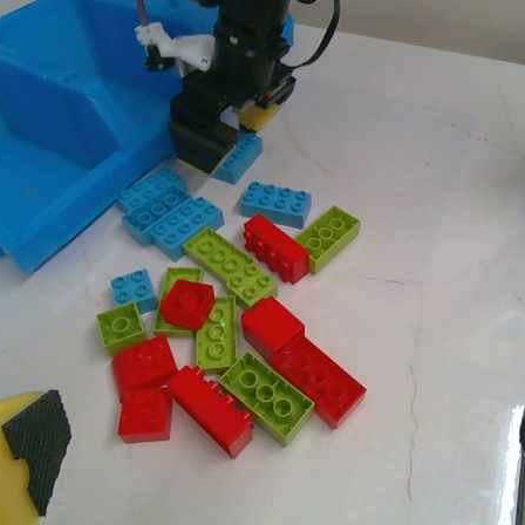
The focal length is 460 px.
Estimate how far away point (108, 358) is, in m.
0.365
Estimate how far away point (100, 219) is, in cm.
46.2
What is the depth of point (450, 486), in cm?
30.0
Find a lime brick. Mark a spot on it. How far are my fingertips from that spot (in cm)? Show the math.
Where the fingertips would meet: pixel (290, 414), depth ≈ 9.4 cm
Lime brick: pixel (280, 408), depth ≈ 32.4 cm
Forward = object depth - fingertip depth = 32.4 - 9.4 = 23.0 cm
Right of the fingertips ≈ -0.3 cm
Down from the fingertips ≈ 8.2 cm
Straight-line distance = sqrt(forward^2 + right^2 + down^2) = sqrt(23.0^2 + (-0.3)^2 + 8.2^2) = 24.4 cm
